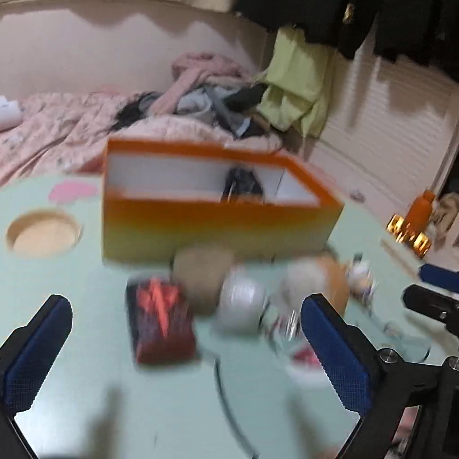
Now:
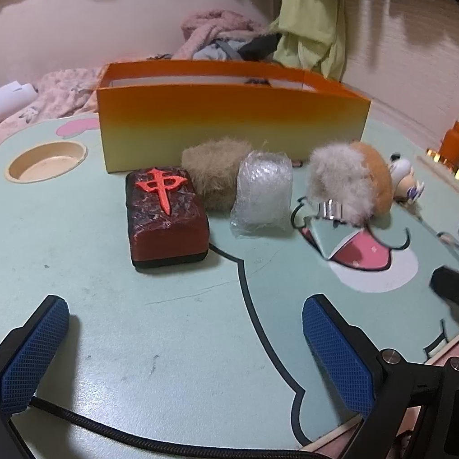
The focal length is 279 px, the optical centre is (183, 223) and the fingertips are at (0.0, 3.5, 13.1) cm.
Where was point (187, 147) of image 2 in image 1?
[179, 249]
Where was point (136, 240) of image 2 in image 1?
[138, 353]
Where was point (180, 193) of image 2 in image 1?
[175, 310]
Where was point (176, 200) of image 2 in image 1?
[171, 320]
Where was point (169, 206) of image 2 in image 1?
[167, 324]
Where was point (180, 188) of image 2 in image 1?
[175, 307]
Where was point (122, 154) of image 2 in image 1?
[120, 249]
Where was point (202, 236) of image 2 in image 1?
[190, 348]
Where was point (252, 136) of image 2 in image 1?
[236, 242]
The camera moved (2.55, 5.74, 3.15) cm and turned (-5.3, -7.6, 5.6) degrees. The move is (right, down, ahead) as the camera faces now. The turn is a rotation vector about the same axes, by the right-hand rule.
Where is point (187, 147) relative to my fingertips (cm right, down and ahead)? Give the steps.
In image 1: (179, 249)
Lens distortion: small
With the camera's turn undone = (179, 249) rotated by (5.3, 7.6, -5.6) degrees = (217, 222)
Shift in y = 222 - 147 = 75 px
Pixels from centre = 222 - 223 = -1 px
Depth = (focal length * move down - pixels from centre * move ahead) / shift = (279 * 5.74 - (-1) * 3.15) / 75 = (1601.46 - (-3.15)) / 75 = 1604.61 / 75 = 21.4 cm
Right of the camera ~ 0.3 cm
Down from the camera ~ -6.0 cm
Offset = (right, down, depth) - fingertips = (0.3, -6.0, 21.4) - (0.0, 3.5, 13.1) = (0.3, -9.5, 8.3) cm
Is that point where the fingertips would close? no
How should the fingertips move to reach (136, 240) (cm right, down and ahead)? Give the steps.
In image 1: (138, 353)
Lens distortion: too large to triangulate
Depth ~ 13.3 cm
Right of the camera = (x - centre x) * depth / focal length = (136 - 183) * 13.3 / 279 = -2.2 cm
Down from the camera = (y - centre y) * depth / focal length = (240 - 223) * 13.3 / 279 = 0.8 cm
Offset = (right, down, depth) - fingertips = (-2.2, 0.8, 13.3) - (0.0, 3.5, 13.1) = (-2.2, -2.7, 0.2) cm
Is that point where the fingertips would close? no
